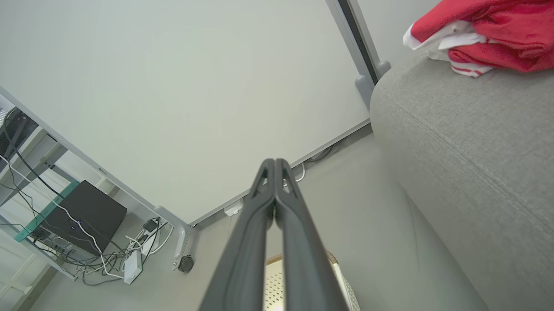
(1) How far back from the lens is pixel x=466, y=61? I need it in centimeters.
Solution: 25.3
(2) How far back from the lens is pixel x=116, y=237? I need it in centimeters.
Solution: 175.7
(3) How far back from the lens is pixel x=57, y=283? I need it in centimeters.
Solution: 178.7
(4) How far back from the lens is pixel x=213, y=151? I need it in centimeters.
Solution: 80.3
